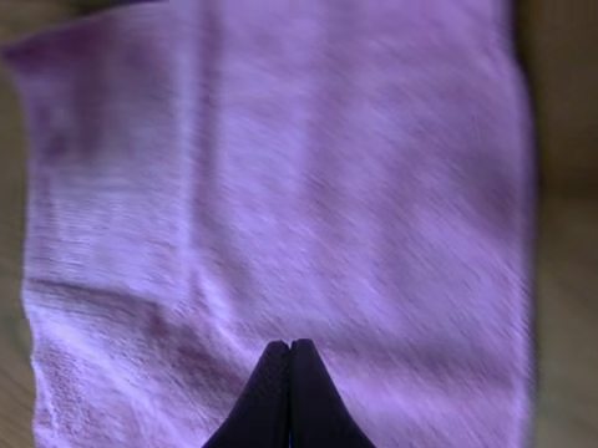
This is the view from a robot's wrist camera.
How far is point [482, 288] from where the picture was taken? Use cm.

~15.8 centimetres

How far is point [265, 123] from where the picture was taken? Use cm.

~19.3 centimetres

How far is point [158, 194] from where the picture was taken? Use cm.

~22.3 centimetres

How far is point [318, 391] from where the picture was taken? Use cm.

~6.8 centimetres

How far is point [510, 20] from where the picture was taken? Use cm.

~15.2 centimetres

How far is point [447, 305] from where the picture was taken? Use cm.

~16.3 centimetres

